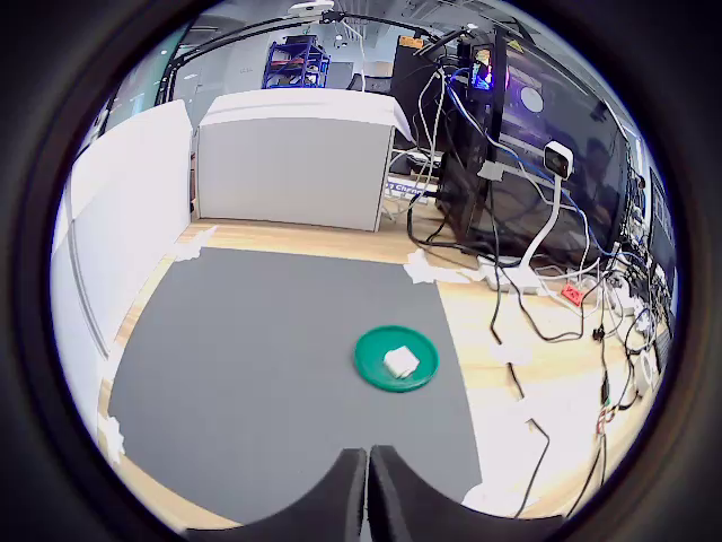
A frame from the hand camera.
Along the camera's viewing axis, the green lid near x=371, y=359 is three hundred eight millimetres out.
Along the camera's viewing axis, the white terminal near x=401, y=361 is two hundred ninety-eight millimetres out.
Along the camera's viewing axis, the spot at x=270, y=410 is two hundred forty-eight millimetres out.
